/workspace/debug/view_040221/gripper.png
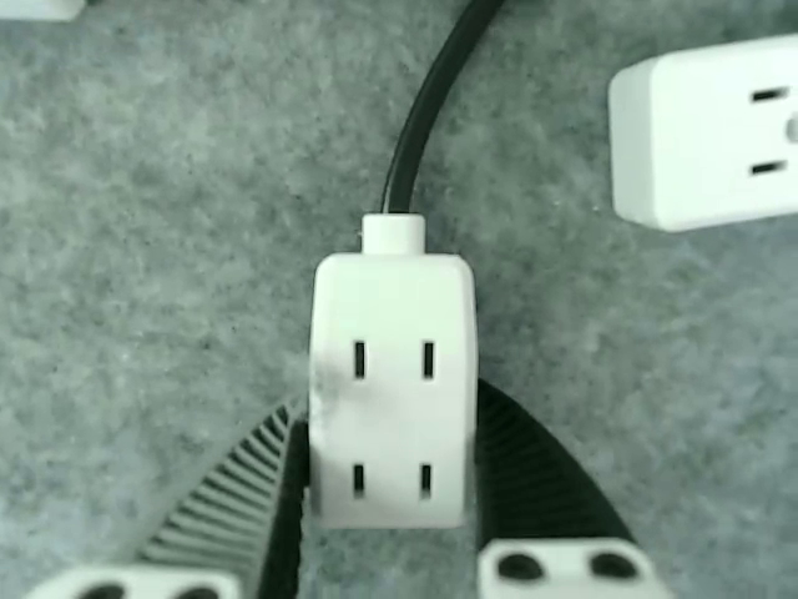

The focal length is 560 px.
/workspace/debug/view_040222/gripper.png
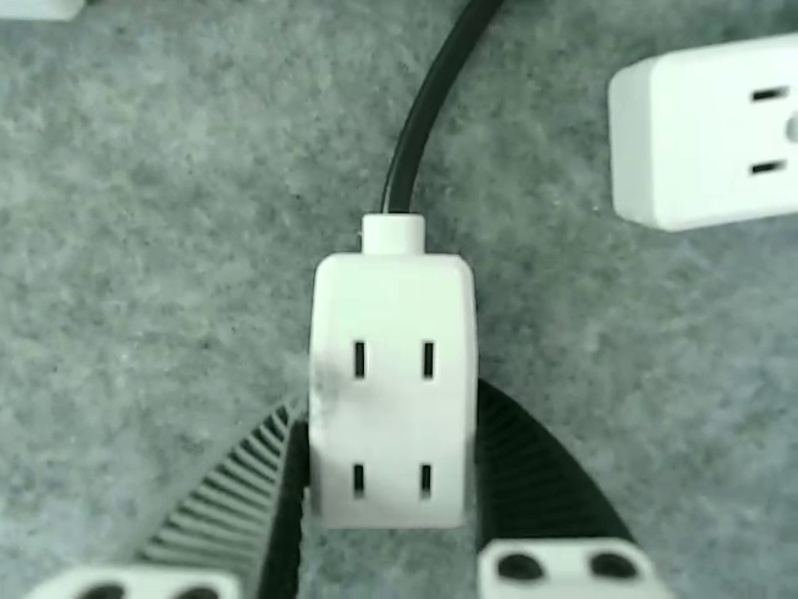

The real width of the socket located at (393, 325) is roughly 2.9cm.
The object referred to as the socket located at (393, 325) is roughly 5.4cm long.
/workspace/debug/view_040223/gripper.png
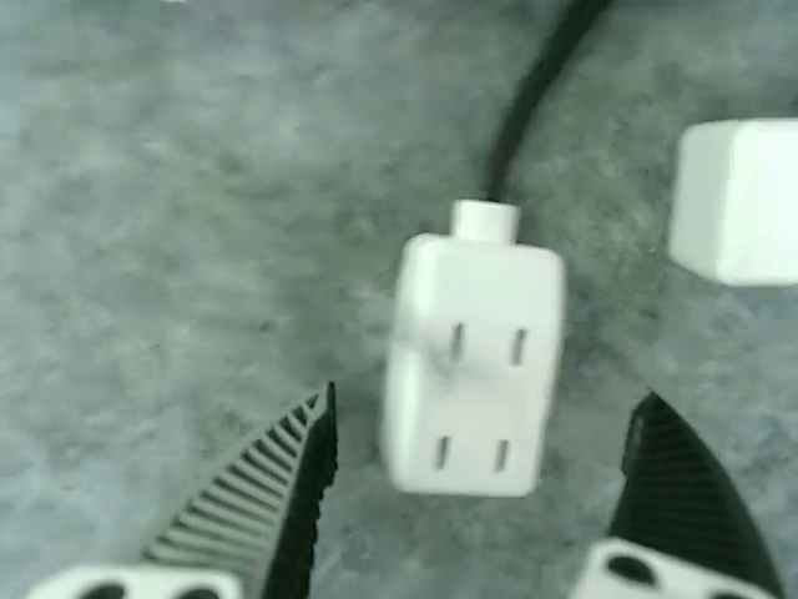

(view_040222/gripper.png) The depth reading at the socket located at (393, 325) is 9.6cm.
